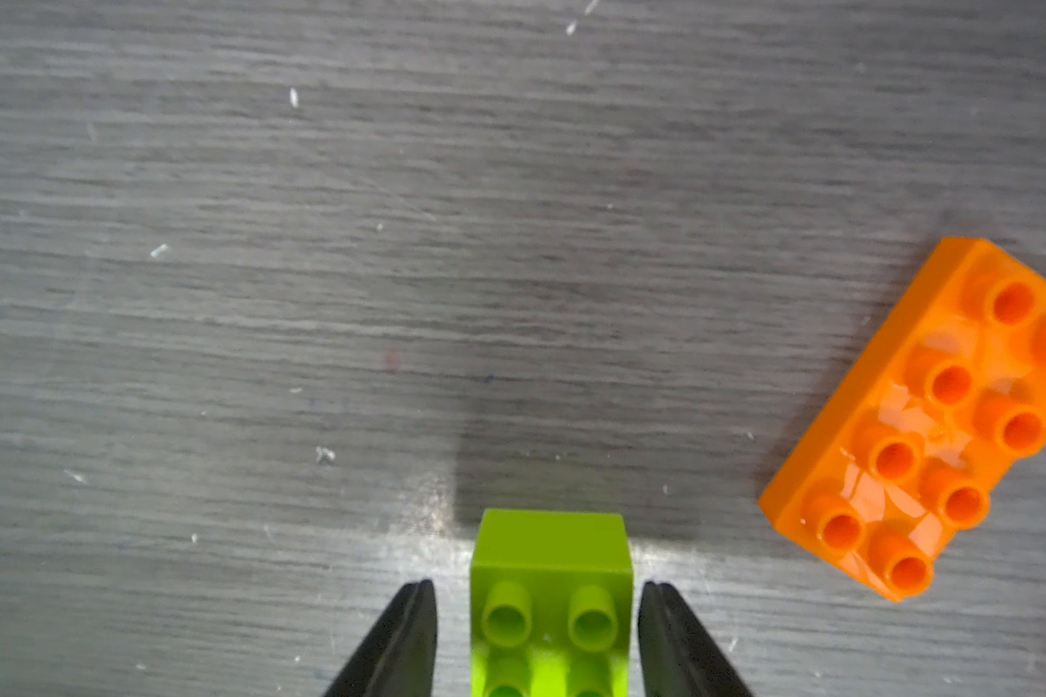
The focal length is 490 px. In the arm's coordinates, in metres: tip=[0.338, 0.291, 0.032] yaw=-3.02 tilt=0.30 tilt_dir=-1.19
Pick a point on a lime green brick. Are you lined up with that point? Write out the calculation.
Lime green brick: at (550, 567)
Spot straight below the gripper: (557, 604)
Gap right in the picture ≈ -0.002 m
Gap up in the picture ≈ 0.010 m
Picture right, in the arm's axes = (cos(yaw), sin(yaw)) = (cos(-3.02), sin(-3.02)) = (-0.993, -0.121)
Picture up, in the arm's axes = (-sin(yaw), cos(yaw)) = (0.121, -0.993)
Move = gap right · picture right + gap up · picture up = -0.002 · (-0.993, -0.121) + 0.010 · (0.121, -0.993) = (0.003, -0.010) m
Target = tip + move = (0.338, 0.291) + (0.003, -0.010) = (0.341, 0.281) m
Length of the move = √(0.003² + (-0.010)²) = 0.010 m
Lined up (within 0.02 m)? 0.010 < 0.02, so yes
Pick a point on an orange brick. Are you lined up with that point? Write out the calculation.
Orange brick: at (983, 348)
Spot straight below the gripper: (557, 604)
Gap right in the picture ≈ 0.077 m
Gap up in the picture ≈ 0.048 m
Picture right, in the arm's axes = (cos(yaw), sin(yaw)) = (cos(-3.02), sin(-3.02)) = (-0.993, -0.121)
Picture up, in the arm's axes = (-sin(yaw), cos(yaw)) = (0.121, -0.993)
Move = gap right · picture right + gap up · picture up = 0.077 · (-0.993, -0.121) + 0.048 · (0.121, -0.993) = (-0.071, -0.057) m
Target = tip + move = (0.338, 0.291) + (-0.071, -0.057) = (0.267, 0.234) m
Length of the move = √((-0.071)² + (-0.057)²) = 0.091 m
Lined up (within 0.02 m)? 0.091 ≥ 0.02, so no
